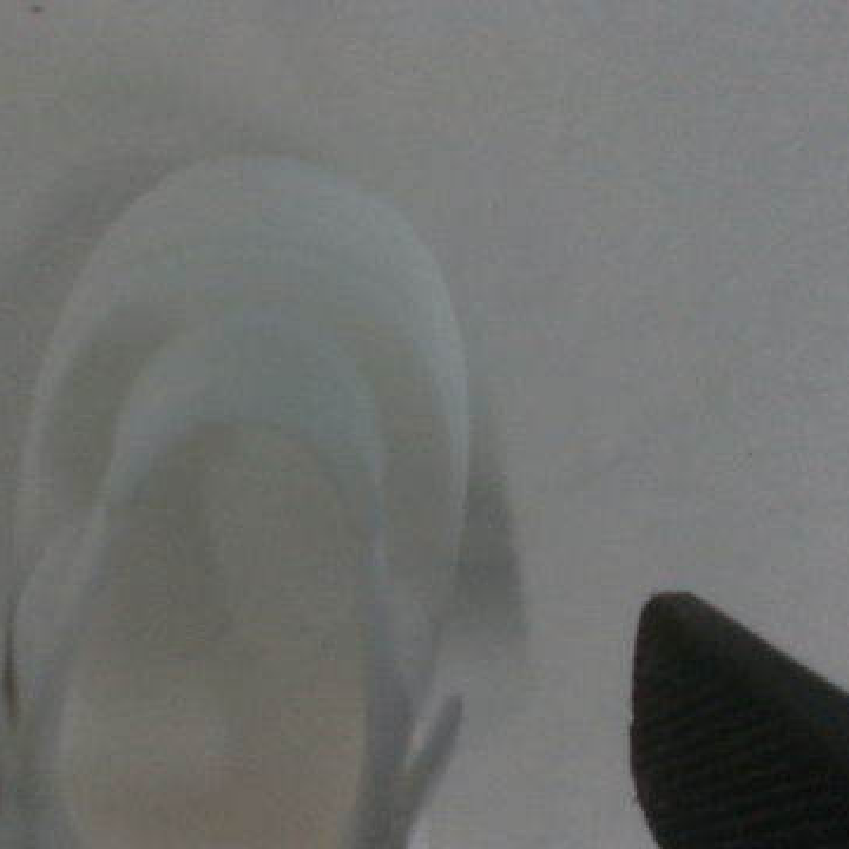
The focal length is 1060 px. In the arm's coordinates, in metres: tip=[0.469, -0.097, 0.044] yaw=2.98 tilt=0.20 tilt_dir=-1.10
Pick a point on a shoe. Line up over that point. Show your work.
Shoe: at (244, 543)
Going straight down, the gripper lands at: (337, 621)
Gap right in the image ≈ -0.012 m
Gap up in the image ≈ 0.011 m
Image right, in the arm's axes = (cos(yaw), sin(yaw)) = (cos(2.98), sin(2.98)) = (-0.987, 0.161)
Image up, in the arm's axes = (-sin(yaw), cos(yaw)) = (-0.161, -0.987)
Move = gap right × image right + gap up × image up = -0.012 × (-0.987, 0.161) + 0.011 × (-0.161, -0.987) = (0.010, -0.013) m
Target = tip + move = (0.469, -0.097) + (0.010, -0.013) = (0.479, -0.110) m
Length of the move = √(0.010² + (-0.013)²) = 0.016 m
Lined up before the move (within 0.02 m)? 0.016 < 0.02, so yes
